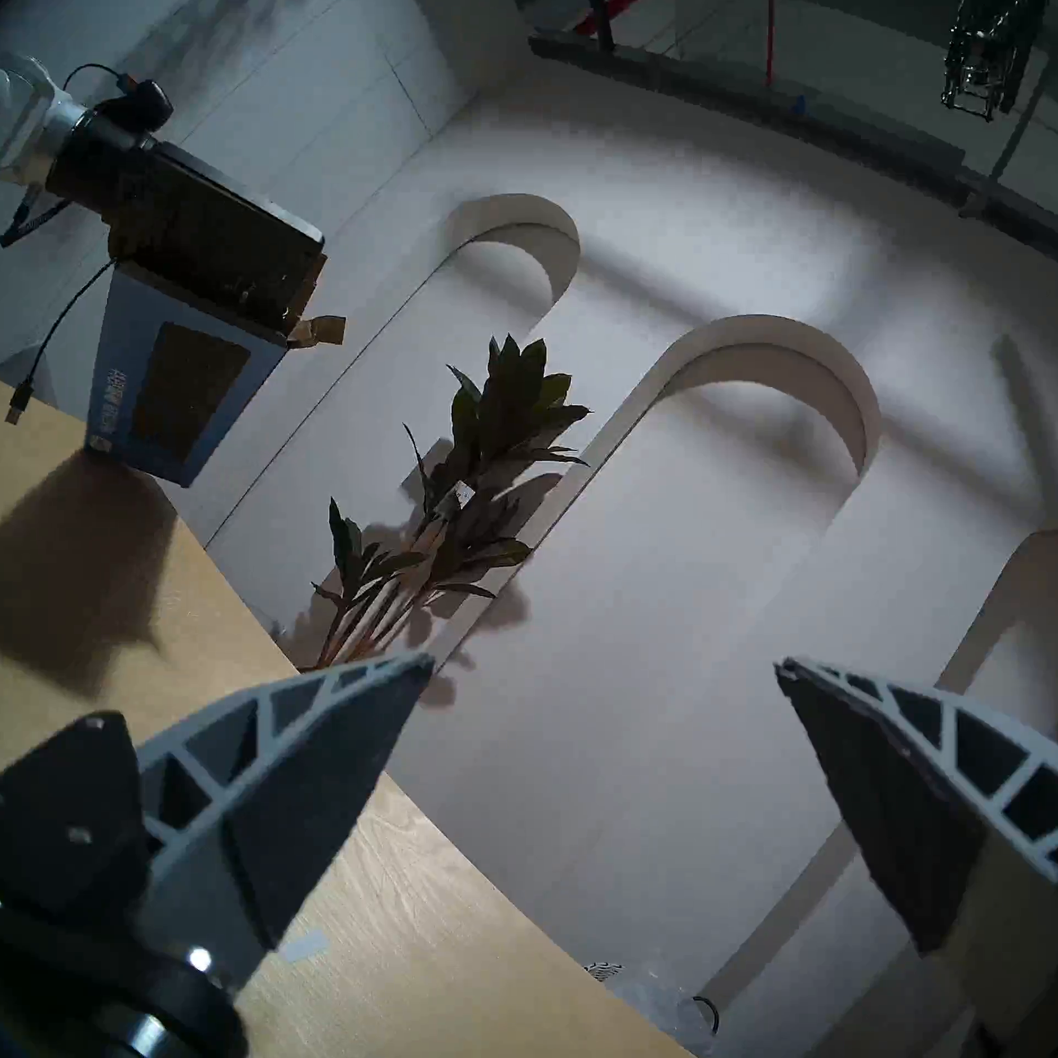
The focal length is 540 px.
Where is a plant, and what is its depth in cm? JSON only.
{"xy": [507, 421], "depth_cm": 165.5}
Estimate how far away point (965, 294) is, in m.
1.753
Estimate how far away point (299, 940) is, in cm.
29.8
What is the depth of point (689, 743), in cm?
151.7
